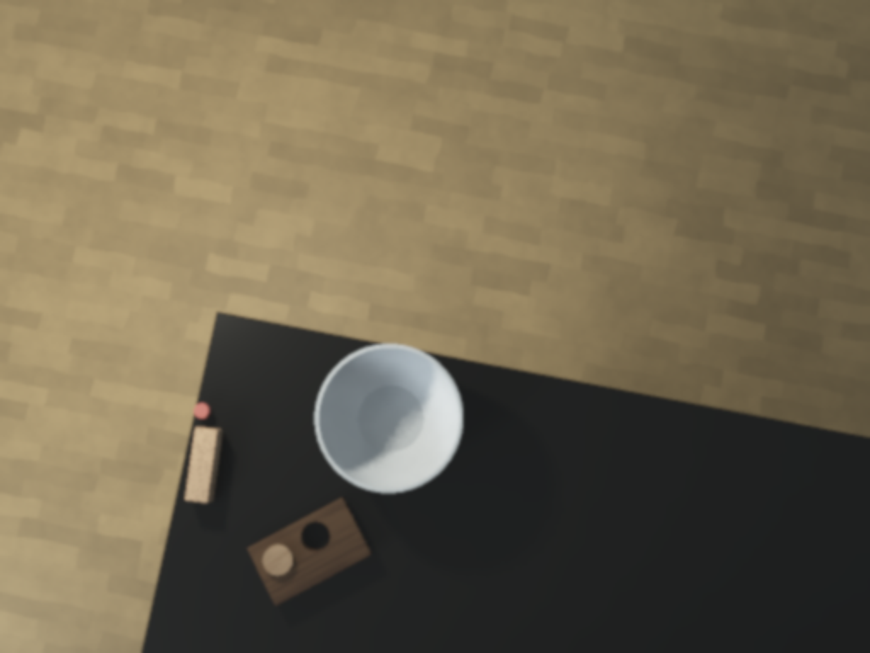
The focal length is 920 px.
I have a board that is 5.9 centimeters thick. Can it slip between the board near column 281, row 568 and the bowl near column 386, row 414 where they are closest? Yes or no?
no
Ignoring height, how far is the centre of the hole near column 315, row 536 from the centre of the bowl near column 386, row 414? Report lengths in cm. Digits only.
15.5
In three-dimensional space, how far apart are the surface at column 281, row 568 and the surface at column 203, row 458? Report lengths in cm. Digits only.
15.0
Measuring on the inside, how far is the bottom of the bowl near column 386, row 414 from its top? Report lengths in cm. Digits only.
6.2
